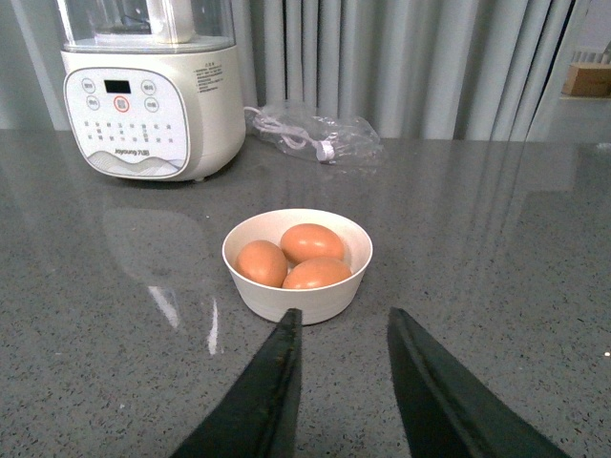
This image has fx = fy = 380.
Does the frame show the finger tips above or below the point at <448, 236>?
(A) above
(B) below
B

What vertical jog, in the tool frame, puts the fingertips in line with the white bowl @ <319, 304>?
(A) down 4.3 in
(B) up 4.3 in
A

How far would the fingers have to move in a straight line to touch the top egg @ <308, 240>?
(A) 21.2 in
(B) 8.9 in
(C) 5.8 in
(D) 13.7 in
B

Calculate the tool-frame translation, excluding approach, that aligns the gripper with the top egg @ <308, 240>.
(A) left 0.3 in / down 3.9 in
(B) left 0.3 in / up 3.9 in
A

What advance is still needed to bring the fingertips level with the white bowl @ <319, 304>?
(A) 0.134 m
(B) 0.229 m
A

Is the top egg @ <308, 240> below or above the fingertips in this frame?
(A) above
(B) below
A

